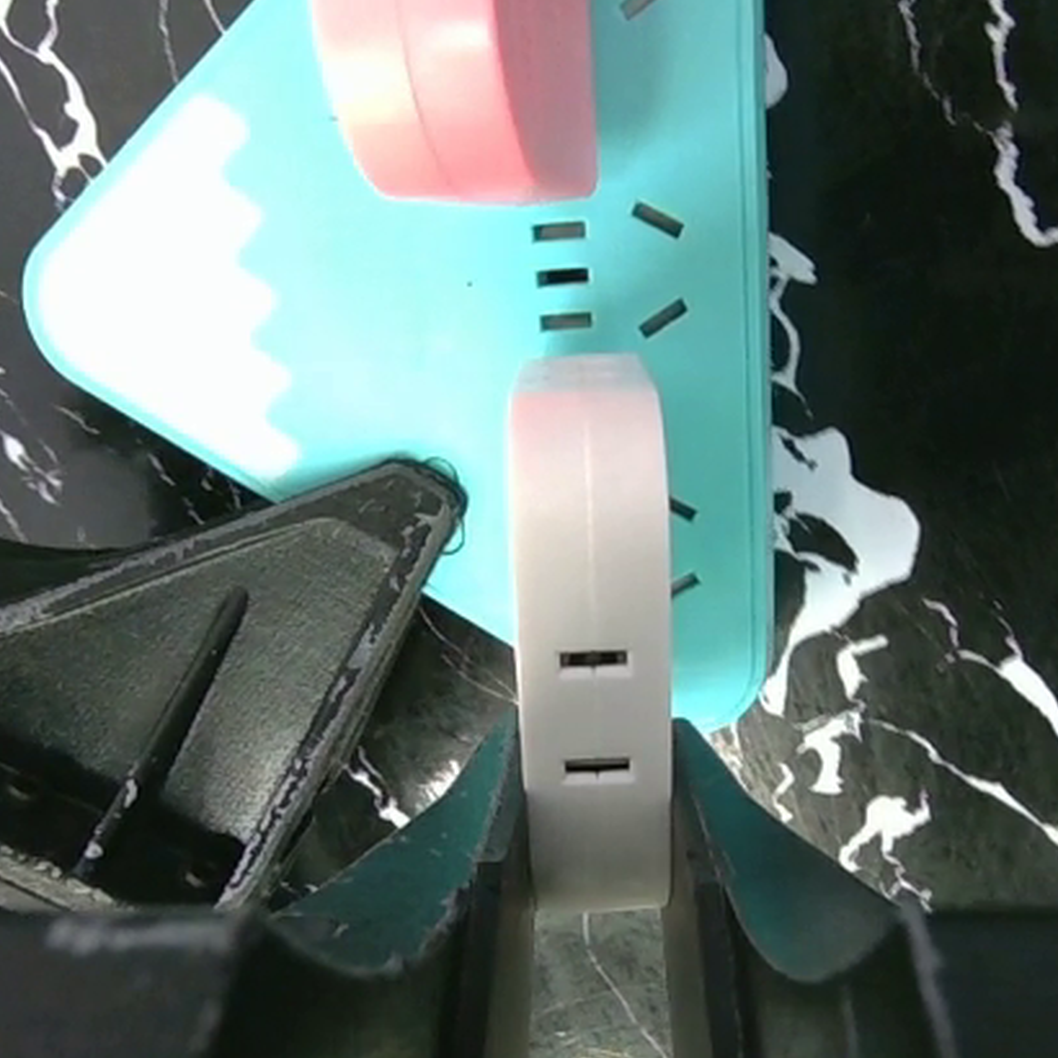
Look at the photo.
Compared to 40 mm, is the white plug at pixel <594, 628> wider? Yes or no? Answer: No.
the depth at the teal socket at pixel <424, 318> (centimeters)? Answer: Roughly 15.2 cm.
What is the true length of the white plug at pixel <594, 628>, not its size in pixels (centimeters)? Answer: Roughly 6.8 cm.
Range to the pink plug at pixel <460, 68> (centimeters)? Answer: Roughly 9.8 cm.
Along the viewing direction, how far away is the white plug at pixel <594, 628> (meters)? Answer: Roughly 0.111 m.
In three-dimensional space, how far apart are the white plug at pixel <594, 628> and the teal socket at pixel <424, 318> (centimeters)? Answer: Roughly 6.7 cm.
